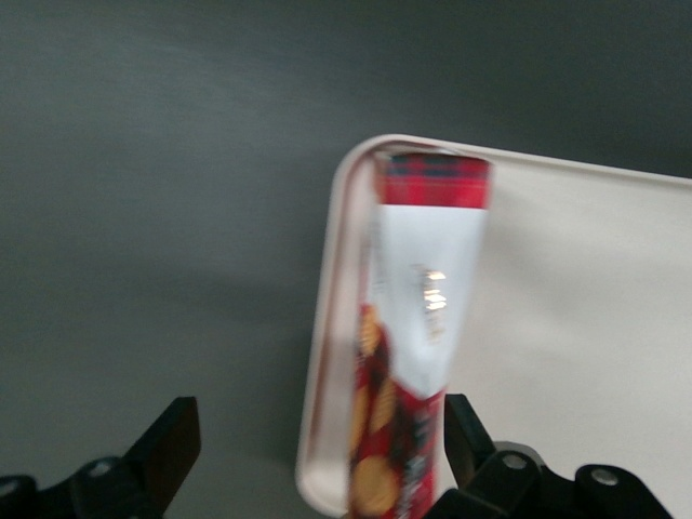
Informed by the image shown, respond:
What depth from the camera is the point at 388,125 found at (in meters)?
0.251

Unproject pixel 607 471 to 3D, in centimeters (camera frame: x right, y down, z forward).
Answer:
(5.9, 4.7, 9.5)

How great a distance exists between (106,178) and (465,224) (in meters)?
0.230

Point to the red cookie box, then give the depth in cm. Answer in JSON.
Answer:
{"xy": [417, 336], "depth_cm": 16.8}

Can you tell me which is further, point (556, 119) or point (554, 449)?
point (554, 449)

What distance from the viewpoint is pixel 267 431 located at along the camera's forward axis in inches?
12.07

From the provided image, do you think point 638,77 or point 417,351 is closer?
point 417,351

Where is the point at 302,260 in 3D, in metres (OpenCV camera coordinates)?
(-0.030, -0.003, 0.274)

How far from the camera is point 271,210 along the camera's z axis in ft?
0.876

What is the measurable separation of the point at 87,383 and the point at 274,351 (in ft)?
0.467

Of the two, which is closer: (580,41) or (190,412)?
(190,412)

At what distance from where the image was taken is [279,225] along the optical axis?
269 mm

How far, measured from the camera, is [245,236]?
0.272 meters

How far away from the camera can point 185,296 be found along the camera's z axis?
284 millimetres

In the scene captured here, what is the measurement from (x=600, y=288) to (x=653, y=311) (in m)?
0.039

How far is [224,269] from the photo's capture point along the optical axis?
0.278 m

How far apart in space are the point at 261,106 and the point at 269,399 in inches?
7.79

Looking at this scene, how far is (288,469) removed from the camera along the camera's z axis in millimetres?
314
